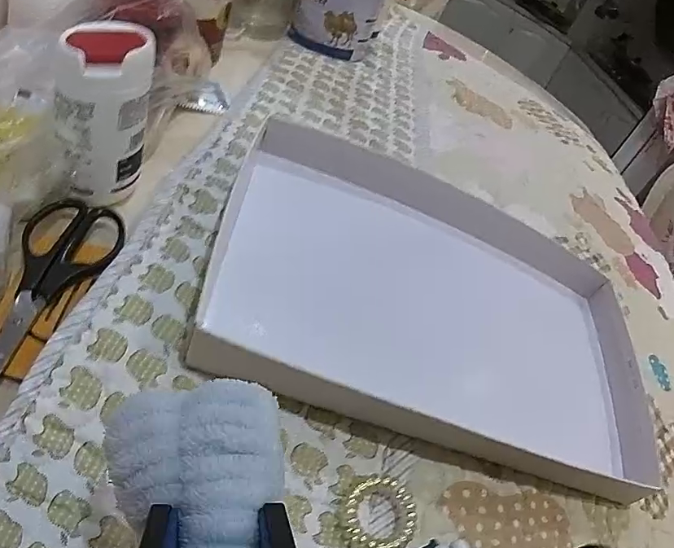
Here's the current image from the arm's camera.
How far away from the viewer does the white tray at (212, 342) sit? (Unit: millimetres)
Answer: Roughly 215 mm.
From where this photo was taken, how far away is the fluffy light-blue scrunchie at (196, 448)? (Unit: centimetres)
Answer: Roughly 11.2 cm.
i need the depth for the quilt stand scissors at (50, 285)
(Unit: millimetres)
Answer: Roughly 227 mm.
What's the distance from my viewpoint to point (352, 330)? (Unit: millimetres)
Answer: Roughly 290 mm.
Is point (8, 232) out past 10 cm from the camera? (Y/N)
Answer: Y.
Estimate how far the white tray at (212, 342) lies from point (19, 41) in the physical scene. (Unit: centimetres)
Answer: Roughly 19.5 cm.
